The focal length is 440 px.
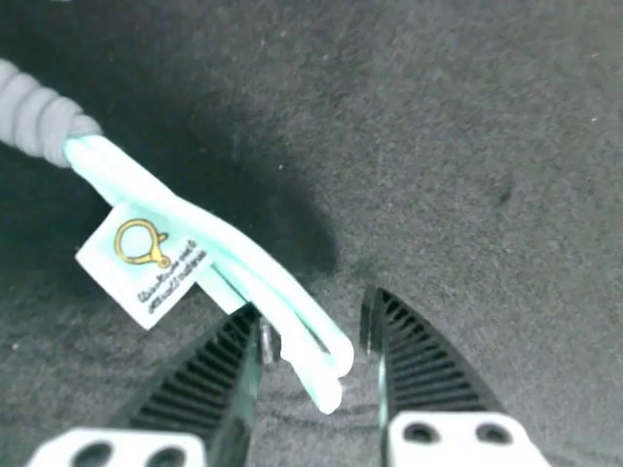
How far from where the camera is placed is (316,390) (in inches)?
5.15

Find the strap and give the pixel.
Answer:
(243, 269)

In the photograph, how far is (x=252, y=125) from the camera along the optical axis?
142 millimetres

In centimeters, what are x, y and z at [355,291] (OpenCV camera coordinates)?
(1.8, 2.3, 15.6)

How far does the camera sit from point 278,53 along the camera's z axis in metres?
0.142

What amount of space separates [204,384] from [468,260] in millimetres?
113

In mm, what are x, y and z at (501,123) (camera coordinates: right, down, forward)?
(73, -38, 166)

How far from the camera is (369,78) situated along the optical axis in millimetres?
151

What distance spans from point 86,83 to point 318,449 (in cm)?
14.2

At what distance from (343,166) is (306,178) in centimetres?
1.4

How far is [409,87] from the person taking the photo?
155 millimetres

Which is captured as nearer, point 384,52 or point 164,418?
point 164,418

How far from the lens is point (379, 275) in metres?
0.158

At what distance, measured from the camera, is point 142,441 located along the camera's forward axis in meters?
0.074

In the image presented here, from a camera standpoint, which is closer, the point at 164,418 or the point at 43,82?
the point at 164,418

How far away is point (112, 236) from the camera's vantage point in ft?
0.426

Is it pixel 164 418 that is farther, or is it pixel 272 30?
pixel 272 30

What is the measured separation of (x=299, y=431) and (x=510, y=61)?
15.4cm
